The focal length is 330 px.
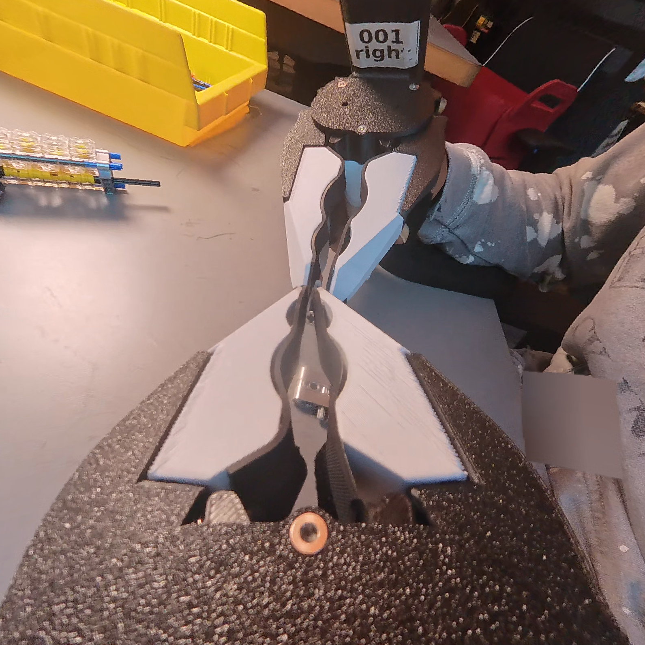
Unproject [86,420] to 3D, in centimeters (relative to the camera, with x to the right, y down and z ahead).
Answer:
(-12.3, 5.1, 16.6)

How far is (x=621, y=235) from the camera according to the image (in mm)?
309

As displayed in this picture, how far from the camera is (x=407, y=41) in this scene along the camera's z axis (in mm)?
180

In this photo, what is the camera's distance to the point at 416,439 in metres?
0.072

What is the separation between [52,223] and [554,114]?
1.150 meters

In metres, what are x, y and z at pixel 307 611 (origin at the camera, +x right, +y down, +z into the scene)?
(-0.002, 0.039, 0.043)

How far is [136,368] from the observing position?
19.2 cm

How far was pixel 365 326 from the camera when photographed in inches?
4.32

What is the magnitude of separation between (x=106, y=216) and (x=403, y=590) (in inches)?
12.21

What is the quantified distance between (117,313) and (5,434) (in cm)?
8.5

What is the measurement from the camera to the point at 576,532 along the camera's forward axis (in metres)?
0.210

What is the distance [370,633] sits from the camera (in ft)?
0.137

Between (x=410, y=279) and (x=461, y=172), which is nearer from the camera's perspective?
(x=461, y=172)

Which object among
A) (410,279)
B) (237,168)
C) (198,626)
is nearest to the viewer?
(198,626)

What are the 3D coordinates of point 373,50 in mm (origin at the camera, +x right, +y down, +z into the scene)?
(29, -157, 190)

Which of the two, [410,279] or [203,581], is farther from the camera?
[410,279]

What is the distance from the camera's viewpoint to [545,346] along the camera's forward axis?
429mm

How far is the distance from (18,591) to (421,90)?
0.992ft

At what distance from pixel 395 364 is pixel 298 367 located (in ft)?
0.463

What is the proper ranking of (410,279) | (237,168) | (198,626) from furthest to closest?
(237,168) > (410,279) > (198,626)

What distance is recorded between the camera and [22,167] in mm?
229

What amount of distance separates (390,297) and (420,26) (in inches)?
7.46
